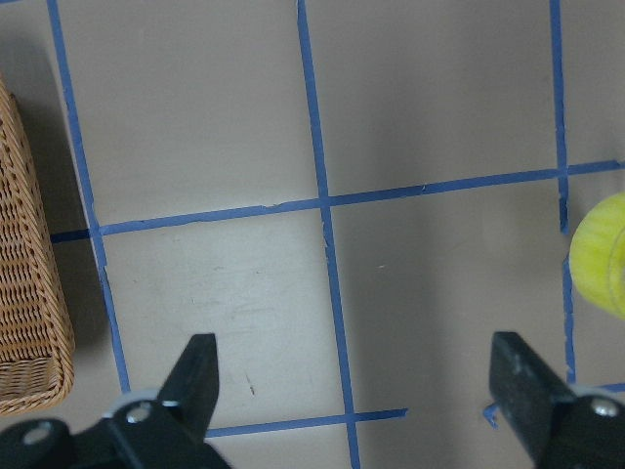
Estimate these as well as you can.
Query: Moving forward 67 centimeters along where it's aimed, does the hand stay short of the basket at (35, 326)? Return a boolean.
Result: False
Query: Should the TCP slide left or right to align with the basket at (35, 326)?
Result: left
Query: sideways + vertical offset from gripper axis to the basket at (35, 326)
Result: Left 31.2 centimeters; down 12.1 centimeters
